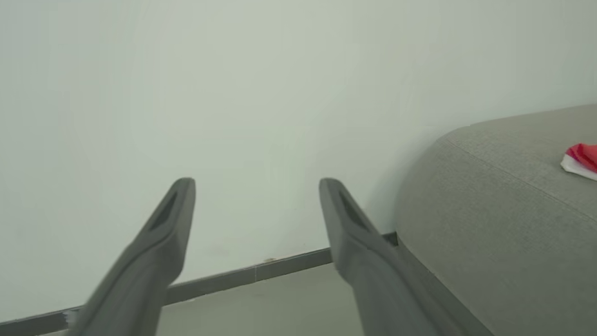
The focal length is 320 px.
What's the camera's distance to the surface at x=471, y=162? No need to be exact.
It's about 504 mm away.
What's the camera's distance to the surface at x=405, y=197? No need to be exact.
It's about 628 mm away.
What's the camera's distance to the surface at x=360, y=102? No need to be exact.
It's about 538 mm away.
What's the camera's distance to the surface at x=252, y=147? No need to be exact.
It's about 509 mm away.
